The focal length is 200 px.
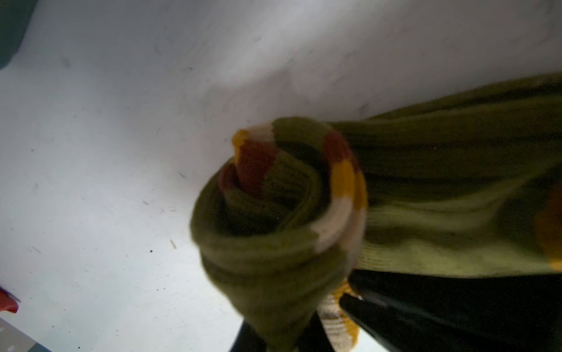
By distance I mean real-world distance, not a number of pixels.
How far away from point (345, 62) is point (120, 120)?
104mm

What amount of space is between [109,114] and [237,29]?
7.5 centimetres

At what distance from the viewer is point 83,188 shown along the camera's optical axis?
12.3 centimetres

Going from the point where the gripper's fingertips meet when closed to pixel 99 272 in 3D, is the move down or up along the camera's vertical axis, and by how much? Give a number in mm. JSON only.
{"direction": "down", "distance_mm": 30}

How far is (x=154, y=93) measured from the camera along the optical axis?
85 millimetres

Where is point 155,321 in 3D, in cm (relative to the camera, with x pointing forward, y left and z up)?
(19.1, 12.0, -13.6)

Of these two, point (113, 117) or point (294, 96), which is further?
point (113, 117)

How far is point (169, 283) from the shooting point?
0.503 feet

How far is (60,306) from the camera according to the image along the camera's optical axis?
0.226 metres

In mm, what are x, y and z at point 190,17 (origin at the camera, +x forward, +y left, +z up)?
(70, 31, 51)

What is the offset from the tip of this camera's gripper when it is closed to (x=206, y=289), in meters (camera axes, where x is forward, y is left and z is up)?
(0.052, 0.054, -0.031)

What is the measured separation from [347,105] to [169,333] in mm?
250

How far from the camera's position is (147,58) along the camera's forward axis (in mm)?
79

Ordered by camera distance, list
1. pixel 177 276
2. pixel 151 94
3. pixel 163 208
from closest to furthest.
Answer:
pixel 151 94 → pixel 163 208 → pixel 177 276

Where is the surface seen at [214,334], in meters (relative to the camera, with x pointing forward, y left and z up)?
(0.177, 0.059, -0.137)

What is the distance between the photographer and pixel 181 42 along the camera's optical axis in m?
0.074

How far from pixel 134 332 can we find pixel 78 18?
0.880ft

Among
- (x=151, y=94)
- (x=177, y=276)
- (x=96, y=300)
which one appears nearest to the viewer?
(x=151, y=94)

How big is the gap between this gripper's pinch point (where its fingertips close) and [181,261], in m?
0.080

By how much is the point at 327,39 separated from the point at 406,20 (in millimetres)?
23

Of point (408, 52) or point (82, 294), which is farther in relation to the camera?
point (82, 294)

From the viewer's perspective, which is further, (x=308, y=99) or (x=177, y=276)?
(x=177, y=276)

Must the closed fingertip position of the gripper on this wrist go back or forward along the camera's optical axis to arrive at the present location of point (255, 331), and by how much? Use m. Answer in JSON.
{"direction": "back", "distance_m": 0.032}

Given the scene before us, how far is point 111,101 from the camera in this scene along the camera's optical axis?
3.61 inches

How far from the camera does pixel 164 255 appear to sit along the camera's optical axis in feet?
0.452

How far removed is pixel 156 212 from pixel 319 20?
124 mm

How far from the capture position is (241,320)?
157 mm
